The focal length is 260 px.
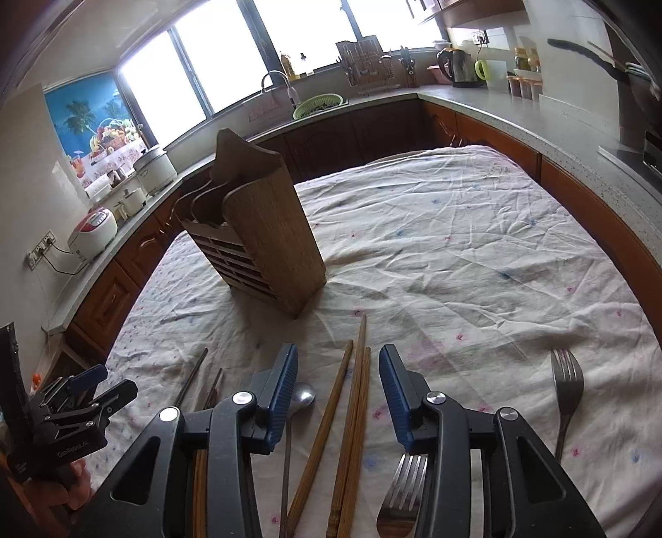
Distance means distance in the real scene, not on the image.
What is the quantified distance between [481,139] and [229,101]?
1949 mm

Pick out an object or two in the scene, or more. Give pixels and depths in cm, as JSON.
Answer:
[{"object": "spoon", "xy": [302, 397], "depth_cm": 18.6}, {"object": "rumpled tablecloth", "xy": [455, 256], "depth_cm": 23.9}, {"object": "fork", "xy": [403, 488], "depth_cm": 12.0}, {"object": "wooden chopsticks", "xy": [352, 417], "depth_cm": 16.7}]

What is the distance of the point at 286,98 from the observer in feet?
4.53

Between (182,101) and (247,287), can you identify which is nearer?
(247,287)

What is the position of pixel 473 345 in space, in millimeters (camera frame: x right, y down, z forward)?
(105, 47, 173)

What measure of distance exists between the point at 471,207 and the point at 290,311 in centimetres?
25.5

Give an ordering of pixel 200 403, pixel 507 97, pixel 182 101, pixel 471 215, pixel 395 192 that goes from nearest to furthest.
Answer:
pixel 200 403 → pixel 471 215 → pixel 395 192 → pixel 507 97 → pixel 182 101

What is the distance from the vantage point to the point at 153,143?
1.65 meters

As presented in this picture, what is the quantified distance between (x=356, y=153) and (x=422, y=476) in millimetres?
1337

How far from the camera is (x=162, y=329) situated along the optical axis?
316 mm

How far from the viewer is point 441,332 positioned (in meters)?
0.19

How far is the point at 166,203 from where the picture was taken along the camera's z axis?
3.789ft

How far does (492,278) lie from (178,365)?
1.162ft

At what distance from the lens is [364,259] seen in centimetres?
28.0

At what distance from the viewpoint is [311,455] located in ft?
0.50

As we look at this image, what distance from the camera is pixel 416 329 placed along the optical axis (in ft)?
0.66

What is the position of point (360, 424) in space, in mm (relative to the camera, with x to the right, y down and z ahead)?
(17, 100, 162)
